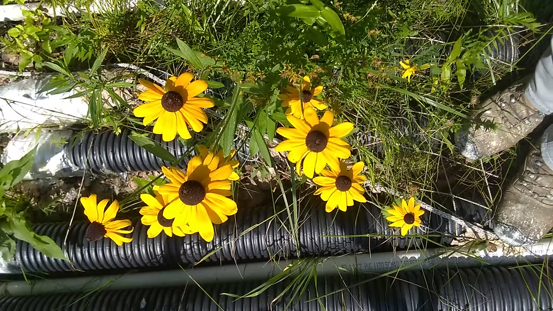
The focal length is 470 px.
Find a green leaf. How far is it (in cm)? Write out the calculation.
Pixel: (426, 100)
Endpoints: (380, 84), (467, 116)
Size in the image = sqrt((467 - 380)^2 + (116 - 84)^2) = 93 px
True size: about 16.3 cm
Depth = focal length * true size / size in the image = 470 * 16.3 / 93 = 82.4 cm
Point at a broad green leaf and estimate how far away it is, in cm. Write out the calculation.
Pixel: (231, 120)
Endpoints: (224, 155), (239, 84)
Size in the image = sqrt((239 - 224)^2 + (155 - 84)^2) = 73 px
True size: about 10.1 cm
Depth = focal length * true size / size in the image = 470 * 10.1 / 73 = 65.0 cm
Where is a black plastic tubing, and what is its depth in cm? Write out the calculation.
Pixel: (234, 240)
Endpoints: (15, 254), (456, 227)
Size in the image = sqrt((456 - 15)^2 + (254 - 227)^2) = 442 px
True size: about 86.5 cm
Depth = focal length * true size / size in the image = 470 * 86.5 / 442 = 92.0 cm
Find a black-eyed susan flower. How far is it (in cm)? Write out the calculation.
Pixel: (198, 195)
Endpoints: (199, 234), (201, 156)
Size in the image = sqrt((201 - 199)^2 + (234 - 156)^2) = 78 px
True size: about 10.6 cm
Depth = focal length * true size / size in the image = 470 * 10.6 / 78 = 63.9 cm
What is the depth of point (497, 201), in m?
0.934
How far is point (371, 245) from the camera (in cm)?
92.5
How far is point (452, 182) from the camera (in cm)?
95.4
